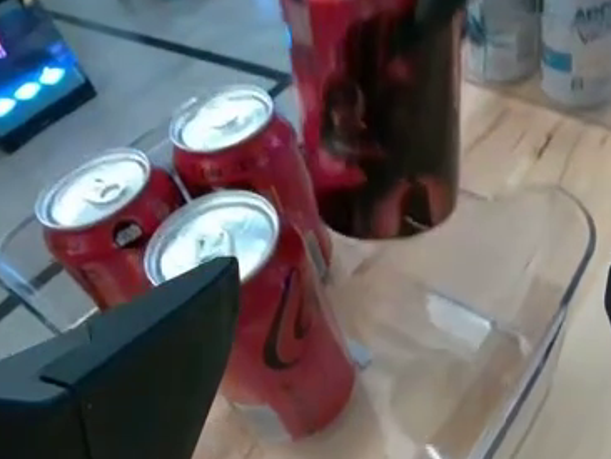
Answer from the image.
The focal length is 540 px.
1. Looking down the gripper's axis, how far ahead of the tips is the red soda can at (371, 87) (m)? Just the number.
0.081
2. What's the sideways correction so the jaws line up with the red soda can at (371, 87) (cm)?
left 1.2
